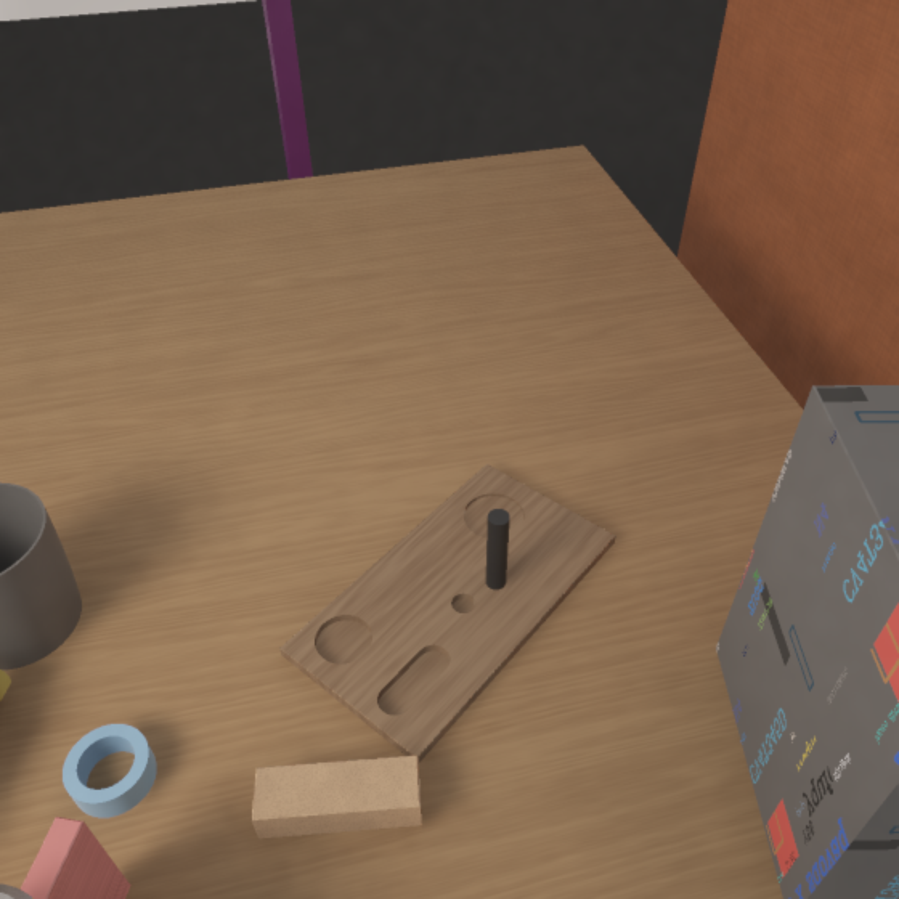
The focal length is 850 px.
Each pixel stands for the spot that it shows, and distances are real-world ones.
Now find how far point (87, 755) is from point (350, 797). Approx. 16 centimetres.
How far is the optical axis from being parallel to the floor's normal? Approx. 46°.
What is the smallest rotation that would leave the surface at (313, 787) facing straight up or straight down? Approx. 0°.
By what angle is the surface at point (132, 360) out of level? Approx. 0°.
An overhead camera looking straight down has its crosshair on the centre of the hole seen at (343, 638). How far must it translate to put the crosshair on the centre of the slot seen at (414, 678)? Approx. 6 centimetres.
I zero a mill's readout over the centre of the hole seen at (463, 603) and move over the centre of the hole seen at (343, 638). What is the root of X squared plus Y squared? Approx. 8 centimetres.
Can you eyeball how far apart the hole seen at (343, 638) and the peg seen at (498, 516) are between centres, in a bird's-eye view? Approx. 11 centimetres.
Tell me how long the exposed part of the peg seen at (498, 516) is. Approx. 7 centimetres.
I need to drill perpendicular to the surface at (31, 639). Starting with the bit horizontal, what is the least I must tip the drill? Approx. 5°.
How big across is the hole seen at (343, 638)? Approx. 4 centimetres.
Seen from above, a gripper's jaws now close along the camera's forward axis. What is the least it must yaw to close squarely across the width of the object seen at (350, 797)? Approx. 4°.
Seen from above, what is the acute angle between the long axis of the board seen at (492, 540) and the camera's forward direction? Approx. 40°.
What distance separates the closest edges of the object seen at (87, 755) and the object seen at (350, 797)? Approx. 6 centimetres.
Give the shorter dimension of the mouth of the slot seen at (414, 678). Approx. 2 centimetres.
